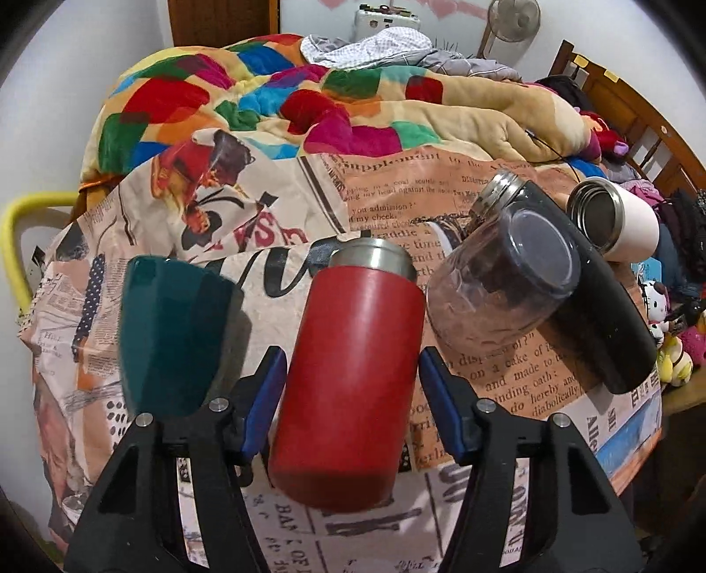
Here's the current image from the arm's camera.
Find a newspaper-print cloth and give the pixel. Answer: [508, 388]
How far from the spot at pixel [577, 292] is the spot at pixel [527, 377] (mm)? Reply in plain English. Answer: approx 71 mm
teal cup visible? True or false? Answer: True
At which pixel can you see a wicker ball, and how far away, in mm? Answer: I can't find the wicker ball in this picture.
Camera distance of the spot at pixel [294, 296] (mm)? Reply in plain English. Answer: Its depth is about 175 mm.
